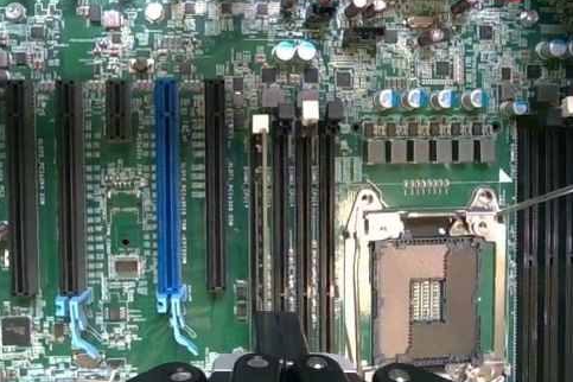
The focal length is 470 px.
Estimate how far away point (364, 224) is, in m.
0.211
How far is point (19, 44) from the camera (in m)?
0.200
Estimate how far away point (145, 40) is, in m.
0.204
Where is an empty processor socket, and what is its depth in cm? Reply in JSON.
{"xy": [422, 292], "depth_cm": 21.5}
